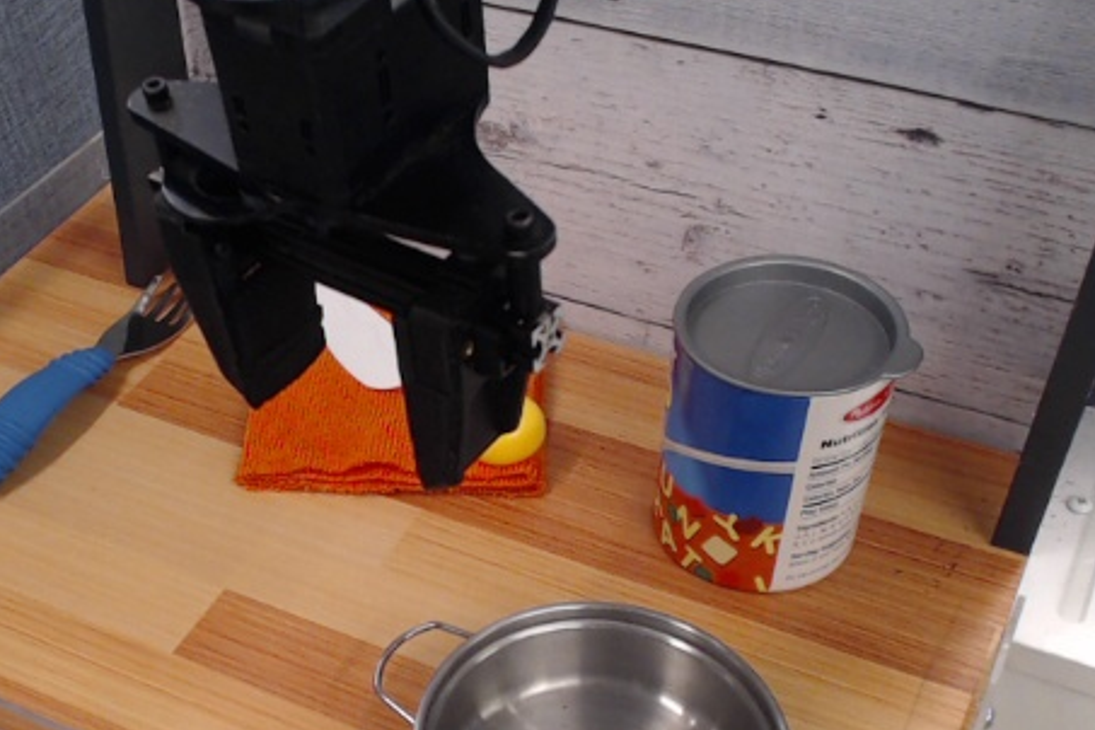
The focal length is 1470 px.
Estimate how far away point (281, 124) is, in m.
0.262
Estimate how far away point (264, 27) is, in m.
0.247
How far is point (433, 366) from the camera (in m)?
0.275
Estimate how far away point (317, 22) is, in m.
0.241
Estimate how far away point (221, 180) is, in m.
0.302
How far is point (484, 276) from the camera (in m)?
0.267
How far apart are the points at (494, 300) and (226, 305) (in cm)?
6.9
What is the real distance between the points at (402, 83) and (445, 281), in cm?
3.6
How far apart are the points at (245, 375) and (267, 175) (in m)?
0.062
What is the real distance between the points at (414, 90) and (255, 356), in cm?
8.0
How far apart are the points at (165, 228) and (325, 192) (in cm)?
5.2
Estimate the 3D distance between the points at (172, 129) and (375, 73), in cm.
5.4
